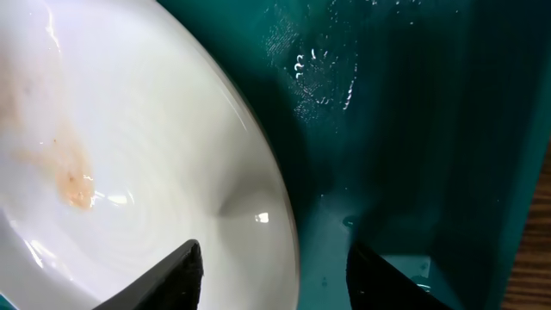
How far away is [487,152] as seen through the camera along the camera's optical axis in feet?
0.26

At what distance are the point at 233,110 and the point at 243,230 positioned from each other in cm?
4.7

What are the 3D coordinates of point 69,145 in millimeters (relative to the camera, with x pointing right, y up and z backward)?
(-92, 4, -125)

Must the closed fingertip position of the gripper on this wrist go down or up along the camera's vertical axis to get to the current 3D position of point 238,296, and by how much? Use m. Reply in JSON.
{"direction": "down", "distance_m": 0.027}

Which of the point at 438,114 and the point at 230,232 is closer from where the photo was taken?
the point at 438,114

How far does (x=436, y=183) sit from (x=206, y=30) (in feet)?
0.28

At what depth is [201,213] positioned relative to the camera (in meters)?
0.11

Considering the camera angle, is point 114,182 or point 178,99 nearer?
point 178,99

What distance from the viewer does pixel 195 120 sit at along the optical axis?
102 mm

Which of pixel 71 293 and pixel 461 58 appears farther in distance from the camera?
pixel 71 293

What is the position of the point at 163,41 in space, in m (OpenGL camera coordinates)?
(-0.037, 0.038, -0.094)

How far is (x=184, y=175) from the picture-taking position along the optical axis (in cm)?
11.1

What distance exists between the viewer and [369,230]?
0.10 m

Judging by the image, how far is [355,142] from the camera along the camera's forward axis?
88 millimetres

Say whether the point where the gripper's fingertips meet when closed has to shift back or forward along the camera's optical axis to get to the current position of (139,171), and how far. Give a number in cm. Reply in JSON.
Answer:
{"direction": "forward", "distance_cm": 2.3}

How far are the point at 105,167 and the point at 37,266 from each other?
8.5 centimetres

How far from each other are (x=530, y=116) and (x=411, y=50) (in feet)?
0.12

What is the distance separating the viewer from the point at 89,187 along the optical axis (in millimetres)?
131

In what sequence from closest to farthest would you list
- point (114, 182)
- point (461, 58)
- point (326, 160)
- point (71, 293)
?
point (461, 58)
point (326, 160)
point (114, 182)
point (71, 293)

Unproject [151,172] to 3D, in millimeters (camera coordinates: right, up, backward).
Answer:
(-51, -8, -116)

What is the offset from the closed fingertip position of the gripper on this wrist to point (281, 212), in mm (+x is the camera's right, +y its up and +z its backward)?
(3, 14, -7)

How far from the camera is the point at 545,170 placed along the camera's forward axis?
0.253 feet

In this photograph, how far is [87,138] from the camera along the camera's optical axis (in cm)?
12.1

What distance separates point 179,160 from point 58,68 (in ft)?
0.21

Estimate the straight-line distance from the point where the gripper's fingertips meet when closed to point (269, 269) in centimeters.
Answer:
2.1

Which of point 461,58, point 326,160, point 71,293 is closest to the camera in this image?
point 461,58
